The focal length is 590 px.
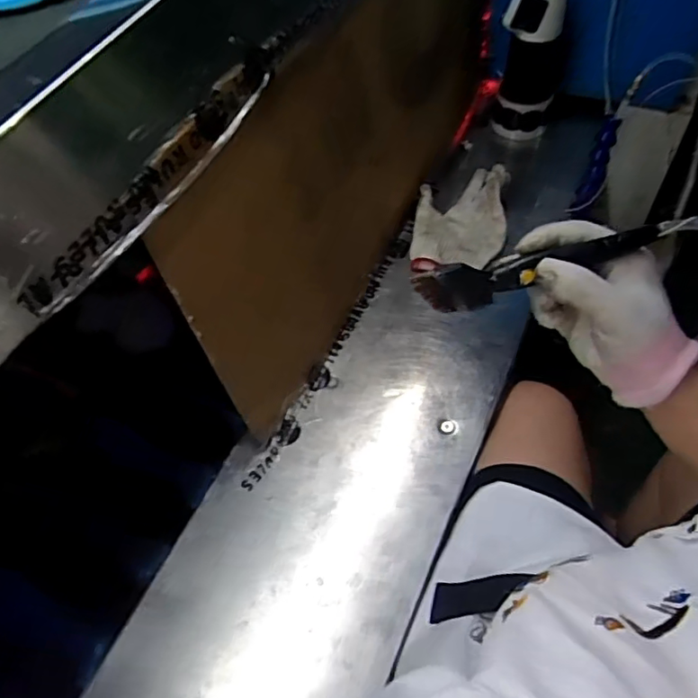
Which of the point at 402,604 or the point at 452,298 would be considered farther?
the point at 402,604

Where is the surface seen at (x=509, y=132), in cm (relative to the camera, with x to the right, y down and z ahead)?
(24.1, -32.4, 88.3)

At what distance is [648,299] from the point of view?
355 mm

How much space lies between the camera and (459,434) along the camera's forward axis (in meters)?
0.625

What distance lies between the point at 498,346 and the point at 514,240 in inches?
6.92

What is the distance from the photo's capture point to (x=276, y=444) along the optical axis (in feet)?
2.060

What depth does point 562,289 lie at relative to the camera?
0.344 m

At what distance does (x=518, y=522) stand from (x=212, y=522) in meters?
0.298

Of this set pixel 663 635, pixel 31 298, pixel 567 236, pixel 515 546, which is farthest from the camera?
pixel 515 546

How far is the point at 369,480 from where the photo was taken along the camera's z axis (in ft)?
1.968

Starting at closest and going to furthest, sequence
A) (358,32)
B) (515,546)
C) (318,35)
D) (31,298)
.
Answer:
1. (31,298)
2. (515,546)
3. (318,35)
4. (358,32)

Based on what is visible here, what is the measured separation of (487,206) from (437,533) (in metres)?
0.426

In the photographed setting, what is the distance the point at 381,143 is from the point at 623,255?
37.6 cm

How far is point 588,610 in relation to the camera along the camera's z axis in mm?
260

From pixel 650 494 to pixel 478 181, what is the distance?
0.461 m

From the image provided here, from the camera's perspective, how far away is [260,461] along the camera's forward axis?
61.9 centimetres

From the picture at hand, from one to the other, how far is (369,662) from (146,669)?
196 millimetres

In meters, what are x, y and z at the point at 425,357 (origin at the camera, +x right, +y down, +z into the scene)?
(0.088, 0.010, 0.680)

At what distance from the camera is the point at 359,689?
498 mm

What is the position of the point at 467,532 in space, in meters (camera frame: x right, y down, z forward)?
(0.094, 0.147, 0.469)

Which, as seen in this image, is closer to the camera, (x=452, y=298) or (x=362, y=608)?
(x=452, y=298)

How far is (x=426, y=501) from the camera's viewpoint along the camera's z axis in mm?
587

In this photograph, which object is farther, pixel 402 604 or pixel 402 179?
pixel 402 179
